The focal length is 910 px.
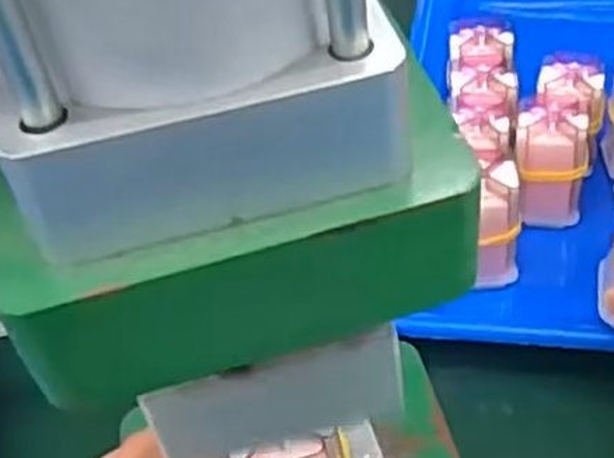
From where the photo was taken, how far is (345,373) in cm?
26.6

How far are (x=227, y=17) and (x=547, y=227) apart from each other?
35.2 cm

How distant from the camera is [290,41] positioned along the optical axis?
16.2 cm

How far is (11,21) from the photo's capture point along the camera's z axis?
148 mm

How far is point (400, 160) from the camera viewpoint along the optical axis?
0.18 meters

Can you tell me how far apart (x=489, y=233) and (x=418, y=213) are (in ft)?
0.85

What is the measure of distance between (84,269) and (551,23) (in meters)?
0.52

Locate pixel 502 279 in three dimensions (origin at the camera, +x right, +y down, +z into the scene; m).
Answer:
(0.096, 0.025, 0.446)

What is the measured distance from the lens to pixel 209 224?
17.5cm

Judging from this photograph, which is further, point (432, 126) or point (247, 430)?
point (247, 430)

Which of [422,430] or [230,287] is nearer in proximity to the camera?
[230,287]

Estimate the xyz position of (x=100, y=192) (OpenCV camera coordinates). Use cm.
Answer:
(-3.7, -0.7, 16.5)

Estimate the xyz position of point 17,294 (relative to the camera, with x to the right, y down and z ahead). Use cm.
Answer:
(-5.3, 1.2, 17.1)

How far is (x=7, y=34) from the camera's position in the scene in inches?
5.83

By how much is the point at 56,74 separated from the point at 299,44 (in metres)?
0.04

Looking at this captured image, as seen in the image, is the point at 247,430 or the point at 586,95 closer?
the point at 247,430

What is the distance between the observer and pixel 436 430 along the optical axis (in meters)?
0.35

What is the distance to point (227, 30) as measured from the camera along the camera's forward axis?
15.4cm

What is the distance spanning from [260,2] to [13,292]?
2.77 inches

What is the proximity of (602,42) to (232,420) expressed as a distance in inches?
18.56

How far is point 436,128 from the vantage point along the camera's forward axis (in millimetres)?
185

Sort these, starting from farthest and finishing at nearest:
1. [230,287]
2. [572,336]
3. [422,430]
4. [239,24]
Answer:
[572,336]
[422,430]
[230,287]
[239,24]

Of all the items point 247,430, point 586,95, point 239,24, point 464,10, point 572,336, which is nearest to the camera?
point 239,24
